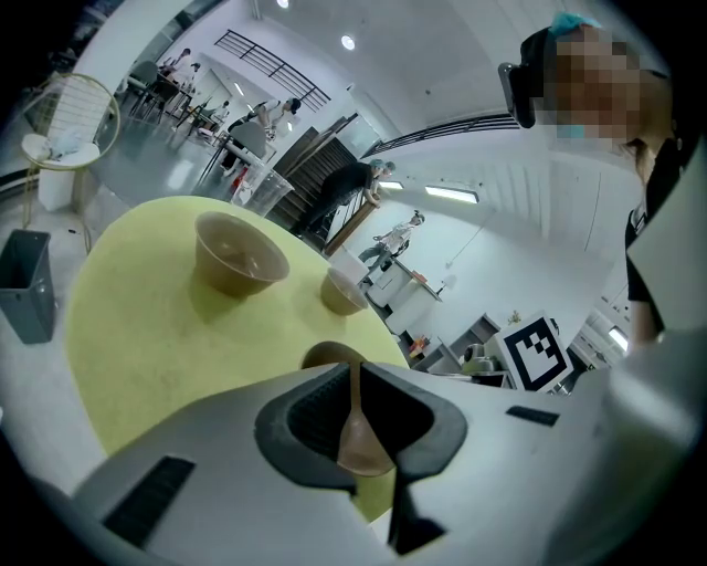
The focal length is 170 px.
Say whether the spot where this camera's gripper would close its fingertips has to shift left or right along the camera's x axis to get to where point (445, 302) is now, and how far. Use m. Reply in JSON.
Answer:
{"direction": "right", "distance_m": 1.312}

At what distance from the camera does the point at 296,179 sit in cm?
277.4

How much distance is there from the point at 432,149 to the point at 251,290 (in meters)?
3.299

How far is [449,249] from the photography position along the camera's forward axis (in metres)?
2.567

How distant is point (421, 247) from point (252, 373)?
10.846 ft

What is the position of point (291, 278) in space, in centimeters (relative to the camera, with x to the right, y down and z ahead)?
(-11.8, -1.0, 30.5)

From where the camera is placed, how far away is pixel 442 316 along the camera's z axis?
2.136 meters

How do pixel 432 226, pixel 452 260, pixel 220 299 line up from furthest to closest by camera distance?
pixel 432 226 > pixel 452 260 > pixel 220 299

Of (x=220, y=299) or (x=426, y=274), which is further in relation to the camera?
(x=426, y=274)

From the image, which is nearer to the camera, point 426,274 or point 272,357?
point 272,357

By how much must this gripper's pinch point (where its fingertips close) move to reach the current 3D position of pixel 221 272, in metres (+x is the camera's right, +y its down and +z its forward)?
(-0.126, -0.063, 0.017)

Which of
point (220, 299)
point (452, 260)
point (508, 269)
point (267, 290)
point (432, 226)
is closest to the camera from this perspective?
point (220, 299)

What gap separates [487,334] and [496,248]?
129.8 centimetres

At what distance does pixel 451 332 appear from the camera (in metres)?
1.943

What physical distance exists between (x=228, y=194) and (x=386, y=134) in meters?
7.172

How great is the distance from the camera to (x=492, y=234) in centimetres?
208.6

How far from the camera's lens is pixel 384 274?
2676mm

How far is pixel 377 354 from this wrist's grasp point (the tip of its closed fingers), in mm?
241

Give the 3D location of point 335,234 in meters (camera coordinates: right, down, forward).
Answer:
(-0.302, -0.808, 2.714)

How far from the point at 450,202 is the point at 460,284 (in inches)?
75.53

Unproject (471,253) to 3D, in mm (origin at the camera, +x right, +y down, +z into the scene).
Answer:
(1811, -456, 2244)

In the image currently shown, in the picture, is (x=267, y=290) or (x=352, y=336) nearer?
(x=267, y=290)

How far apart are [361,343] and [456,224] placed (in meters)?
3.197

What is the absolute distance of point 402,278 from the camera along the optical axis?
2.521 m

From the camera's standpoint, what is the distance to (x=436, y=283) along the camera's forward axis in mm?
2459

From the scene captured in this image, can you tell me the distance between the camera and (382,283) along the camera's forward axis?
2631 millimetres

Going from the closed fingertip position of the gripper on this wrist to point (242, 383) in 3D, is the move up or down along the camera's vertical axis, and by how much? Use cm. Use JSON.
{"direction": "down", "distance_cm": 2.6}
